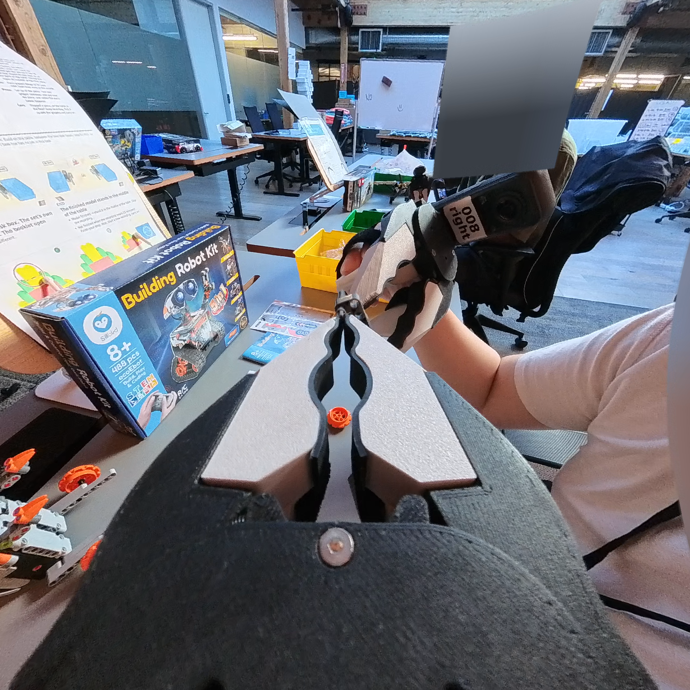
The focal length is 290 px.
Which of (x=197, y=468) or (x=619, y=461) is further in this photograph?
(x=619, y=461)

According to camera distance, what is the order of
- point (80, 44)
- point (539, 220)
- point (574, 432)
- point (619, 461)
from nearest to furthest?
point (539, 220)
point (619, 461)
point (574, 432)
point (80, 44)

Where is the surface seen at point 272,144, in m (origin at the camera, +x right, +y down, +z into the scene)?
(-1.087, -3.028, 4.367)

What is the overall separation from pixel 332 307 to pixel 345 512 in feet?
1.603

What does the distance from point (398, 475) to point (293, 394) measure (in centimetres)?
3.9

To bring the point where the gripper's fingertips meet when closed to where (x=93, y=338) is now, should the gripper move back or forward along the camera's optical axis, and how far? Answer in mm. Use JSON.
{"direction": "forward", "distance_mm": 181}

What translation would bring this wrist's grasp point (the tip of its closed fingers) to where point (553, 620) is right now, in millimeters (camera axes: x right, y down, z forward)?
(31, 54, -111)

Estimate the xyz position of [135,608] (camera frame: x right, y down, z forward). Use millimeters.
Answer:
(-31, 40, 43)

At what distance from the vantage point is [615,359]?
1.032 ft

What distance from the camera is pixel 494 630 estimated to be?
4.1 cm

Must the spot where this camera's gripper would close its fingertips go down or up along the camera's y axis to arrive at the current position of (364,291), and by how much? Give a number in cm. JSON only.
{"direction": "up", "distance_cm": 2.0}

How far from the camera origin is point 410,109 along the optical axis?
3300 millimetres

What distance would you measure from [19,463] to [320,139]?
157.8cm

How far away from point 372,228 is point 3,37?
3.505 meters

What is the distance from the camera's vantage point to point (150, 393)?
1.416ft

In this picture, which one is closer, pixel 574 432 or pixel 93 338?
pixel 93 338

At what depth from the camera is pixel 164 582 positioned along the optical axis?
0.046 metres

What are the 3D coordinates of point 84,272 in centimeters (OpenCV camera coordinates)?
(-38.0, -10.5, 42.3)

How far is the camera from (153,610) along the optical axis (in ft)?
0.142

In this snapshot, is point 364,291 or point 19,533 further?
point 19,533

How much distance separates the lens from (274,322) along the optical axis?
2.241 ft

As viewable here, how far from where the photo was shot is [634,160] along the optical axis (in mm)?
970

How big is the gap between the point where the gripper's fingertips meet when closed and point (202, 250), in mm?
425

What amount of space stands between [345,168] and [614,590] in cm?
175.9

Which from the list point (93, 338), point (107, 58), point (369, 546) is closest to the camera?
point (369, 546)

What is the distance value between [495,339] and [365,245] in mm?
1854

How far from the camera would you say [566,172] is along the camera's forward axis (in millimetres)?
974
